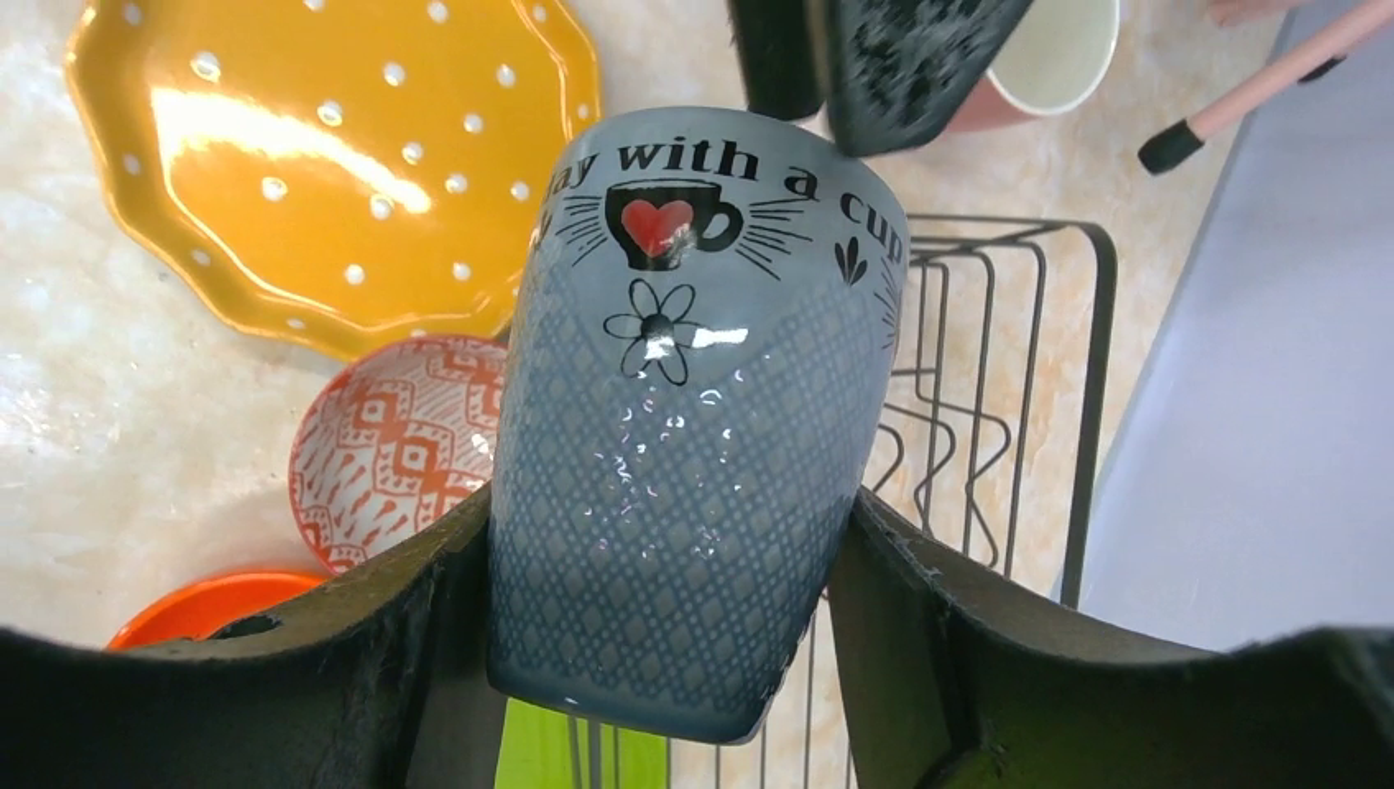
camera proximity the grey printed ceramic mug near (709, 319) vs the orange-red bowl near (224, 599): The grey printed ceramic mug
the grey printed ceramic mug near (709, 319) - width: 56 mm
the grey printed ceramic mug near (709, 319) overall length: 86 mm
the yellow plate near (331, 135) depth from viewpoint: 291 mm
